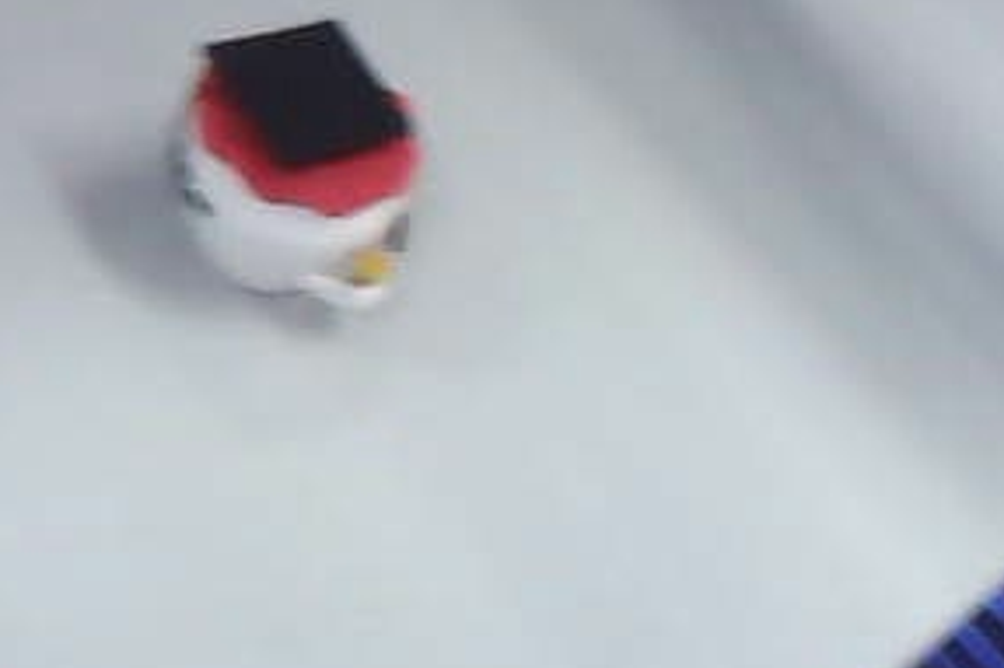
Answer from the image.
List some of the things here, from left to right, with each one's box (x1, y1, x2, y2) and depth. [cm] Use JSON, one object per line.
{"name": "red and white figurine", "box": [171, 21, 420, 311], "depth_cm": 33.8}
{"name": "black mouse pad", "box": [206, 21, 406, 171], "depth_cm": 34.6}

